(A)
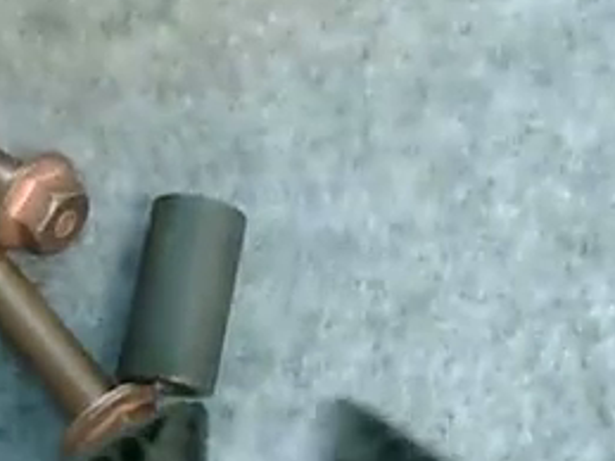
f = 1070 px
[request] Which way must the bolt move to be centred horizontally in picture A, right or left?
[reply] Right
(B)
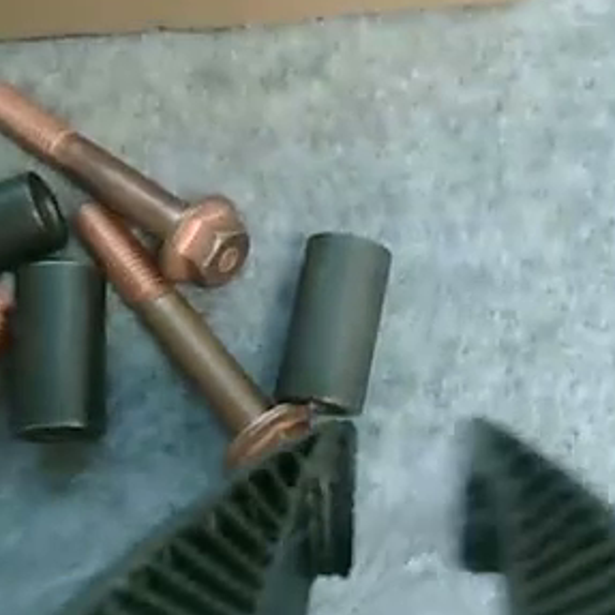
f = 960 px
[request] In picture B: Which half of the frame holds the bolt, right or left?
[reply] Left
